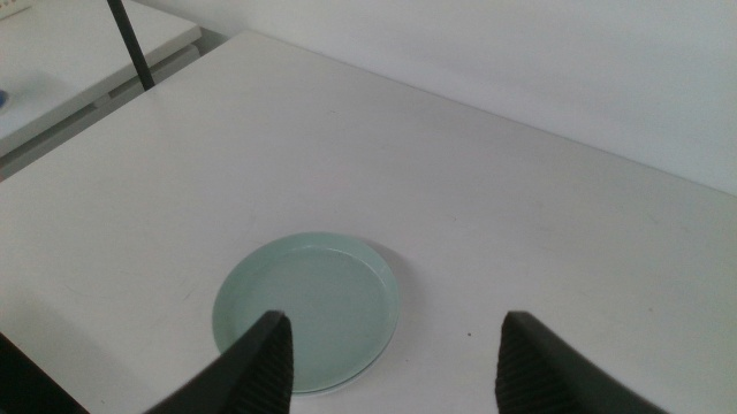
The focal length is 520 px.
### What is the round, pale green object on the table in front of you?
It looks like a shallow plate or dish.

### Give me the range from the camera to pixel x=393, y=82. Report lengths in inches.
About 31.8 inches.

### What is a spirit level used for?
It is used to check whether a surface is perfectly horizontal or vertical.

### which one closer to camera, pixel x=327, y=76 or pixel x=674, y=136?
Pixel x=674, y=136.

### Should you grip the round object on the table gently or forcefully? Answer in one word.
Gently

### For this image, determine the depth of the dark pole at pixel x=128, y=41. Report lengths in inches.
About 31.2 inches.

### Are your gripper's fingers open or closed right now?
They are open, with a wide gap between them.

